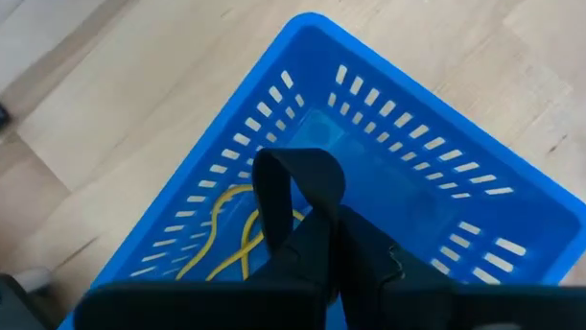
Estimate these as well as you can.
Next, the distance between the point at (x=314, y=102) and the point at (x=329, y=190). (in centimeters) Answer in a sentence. It's about 5.7cm.
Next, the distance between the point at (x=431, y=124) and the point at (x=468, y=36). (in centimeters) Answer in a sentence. It's about 7.9cm.
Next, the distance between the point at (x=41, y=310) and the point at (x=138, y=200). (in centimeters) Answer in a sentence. It's about 6.3cm.
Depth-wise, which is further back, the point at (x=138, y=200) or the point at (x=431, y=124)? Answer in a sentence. The point at (x=138, y=200) sits farther back.
